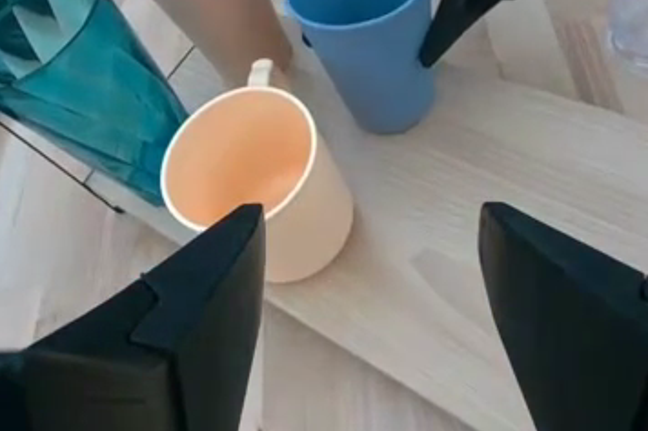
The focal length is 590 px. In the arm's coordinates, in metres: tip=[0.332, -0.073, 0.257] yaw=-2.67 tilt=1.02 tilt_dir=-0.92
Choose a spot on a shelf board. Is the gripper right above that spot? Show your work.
Shelf board: pixel (608, 164)
Where the gripper would land: below the image
Offset right in the image ≈ 0.095 m
Offset up in the image ≈ 0.132 m
Image right, in the arm's axes = (cos(yaw), sin(yaw)) = (cos(-2.67), sin(-2.67)) = (-0.891, -0.454)
Image up, in the arm's axes = (-sin(yaw), cos(yaw)) = (0.454, -0.891)
Move = offset right × image right + offset up × image up = 0.095 × (-0.891, -0.454) + 0.132 × (0.454, -0.891) = (-0.025, -0.161) m
Goal = tip + move = (0.332, -0.073) + (-0.025, -0.161) = (0.307, -0.234) m
Distance to move = √((-0.025)² + (-0.161)²) = 0.163 m
Lined up (within 0.02 m)? 0.163 ≥ 0.02, so no
